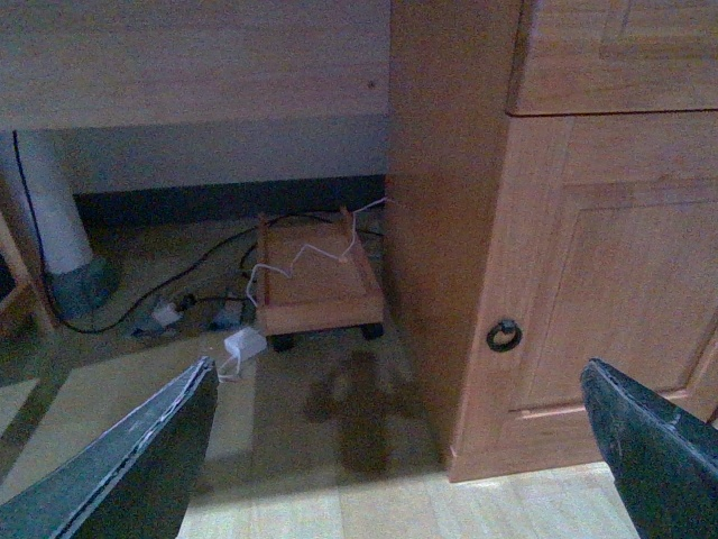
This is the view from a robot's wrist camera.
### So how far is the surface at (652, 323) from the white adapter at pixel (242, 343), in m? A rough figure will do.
~0.73 m

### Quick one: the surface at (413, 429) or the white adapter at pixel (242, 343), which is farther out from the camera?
The white adapter at pixel (242, 343)

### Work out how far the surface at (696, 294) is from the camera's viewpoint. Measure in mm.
~507 mm

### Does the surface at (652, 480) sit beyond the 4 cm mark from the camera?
Yes

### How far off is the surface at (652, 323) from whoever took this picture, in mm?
~520 mm

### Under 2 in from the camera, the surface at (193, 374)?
No

